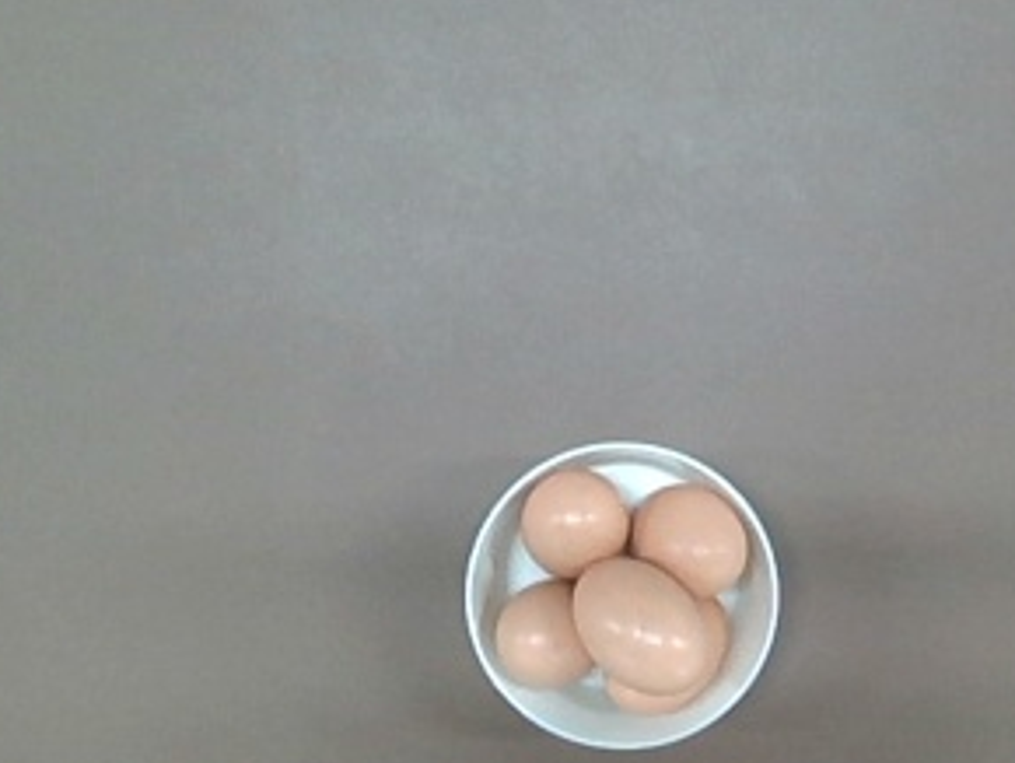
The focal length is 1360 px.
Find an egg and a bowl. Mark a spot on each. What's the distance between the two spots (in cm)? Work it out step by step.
Egg: at (575, 512), depth: about 50.9 cm
Bowl: at (498, 568), depth: about 53.8 cm
Gap in the image plane: about 3.9 cm
Depth gap = 53.8 - 50.9 = 2.9 cm
Total distance = sqrt(gap in the image plane^2 + depth gap^2) = sqrt(3.9^2 + 2.9^2) = 4.9 cm
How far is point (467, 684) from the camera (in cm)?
57.1
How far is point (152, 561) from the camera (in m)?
0.564
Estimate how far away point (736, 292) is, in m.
0.549
